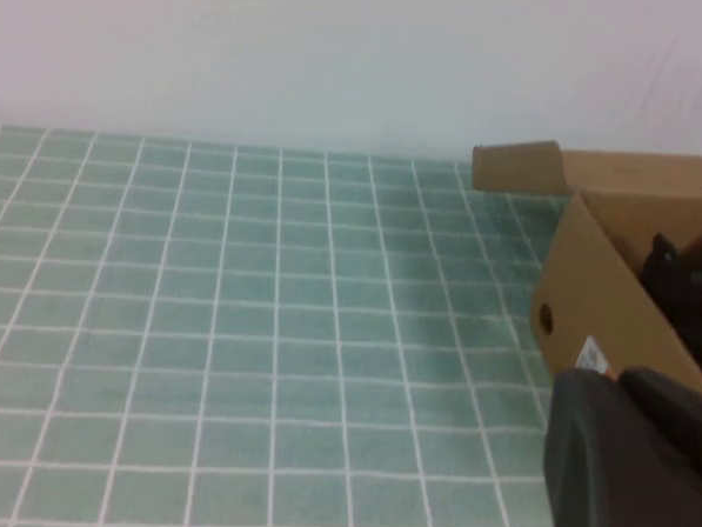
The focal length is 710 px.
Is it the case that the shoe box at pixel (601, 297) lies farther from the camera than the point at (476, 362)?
no
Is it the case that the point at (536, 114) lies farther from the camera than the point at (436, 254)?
yes
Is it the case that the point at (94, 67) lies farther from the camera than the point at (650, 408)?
yes
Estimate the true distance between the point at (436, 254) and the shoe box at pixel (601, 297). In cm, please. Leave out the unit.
20.9
